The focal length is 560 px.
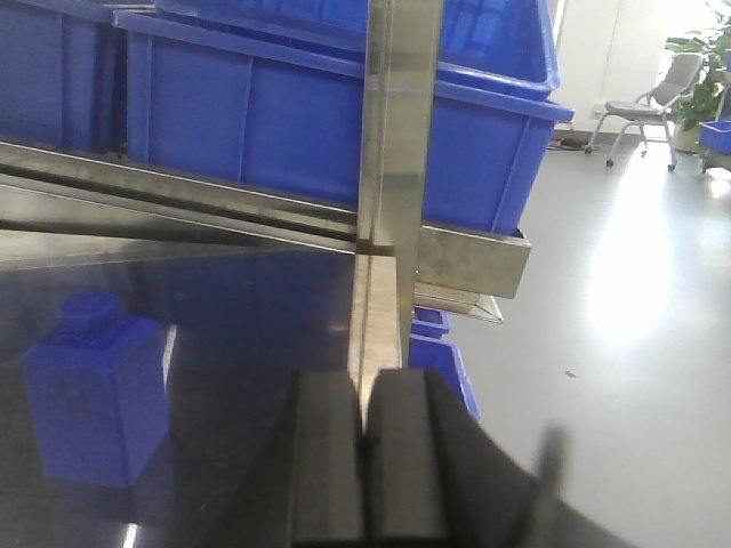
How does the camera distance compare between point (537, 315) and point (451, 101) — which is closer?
point (451, 101)

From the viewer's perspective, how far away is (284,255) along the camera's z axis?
1.822 ft

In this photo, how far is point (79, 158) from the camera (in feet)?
1.92

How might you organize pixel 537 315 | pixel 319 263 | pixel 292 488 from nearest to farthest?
pixel 292 488
pixel 319 263
pixel 537 315

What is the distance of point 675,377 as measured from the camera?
1.71m

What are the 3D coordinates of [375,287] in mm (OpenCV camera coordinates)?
(6, 28, 500)

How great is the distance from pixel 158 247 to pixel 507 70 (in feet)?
1.67

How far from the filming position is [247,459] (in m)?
0.30

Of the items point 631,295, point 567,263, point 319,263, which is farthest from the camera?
point 567,263

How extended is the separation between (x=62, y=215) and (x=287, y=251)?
0.758 ft

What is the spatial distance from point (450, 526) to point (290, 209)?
0.54 metres

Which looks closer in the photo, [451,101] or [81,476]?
[81,476]

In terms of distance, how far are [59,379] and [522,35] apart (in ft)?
2.21

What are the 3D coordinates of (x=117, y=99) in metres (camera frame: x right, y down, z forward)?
(-0.284, -0.176, 0.642)

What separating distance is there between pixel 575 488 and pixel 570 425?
20.5 cm

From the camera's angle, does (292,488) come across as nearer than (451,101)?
Yes

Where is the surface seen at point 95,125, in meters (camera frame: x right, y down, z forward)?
(-0.302, -0.145, 0.628)

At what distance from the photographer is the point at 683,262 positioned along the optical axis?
2.56 meters

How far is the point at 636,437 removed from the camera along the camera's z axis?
144.1 centimetres

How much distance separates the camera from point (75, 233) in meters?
0.58

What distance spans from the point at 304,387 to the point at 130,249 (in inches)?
18.98

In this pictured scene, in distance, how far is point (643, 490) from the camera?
1.28 meters

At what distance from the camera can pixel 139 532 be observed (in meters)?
0.26
